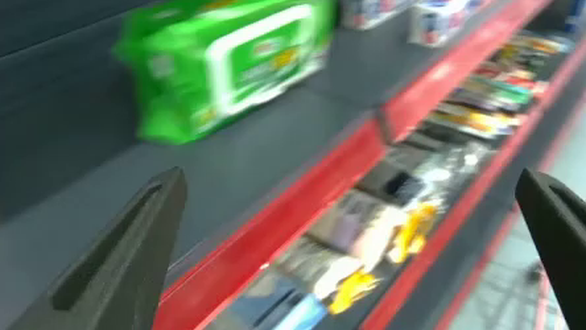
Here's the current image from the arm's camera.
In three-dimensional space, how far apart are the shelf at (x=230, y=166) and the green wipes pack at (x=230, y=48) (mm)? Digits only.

96

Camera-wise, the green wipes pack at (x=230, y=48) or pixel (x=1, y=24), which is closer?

green wipes pack at (x=230, y=48)

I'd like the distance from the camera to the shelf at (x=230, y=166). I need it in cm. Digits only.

36.2

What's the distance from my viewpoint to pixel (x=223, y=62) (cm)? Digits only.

36.5

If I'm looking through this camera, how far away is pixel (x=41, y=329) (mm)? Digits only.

79

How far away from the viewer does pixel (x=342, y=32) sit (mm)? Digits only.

557

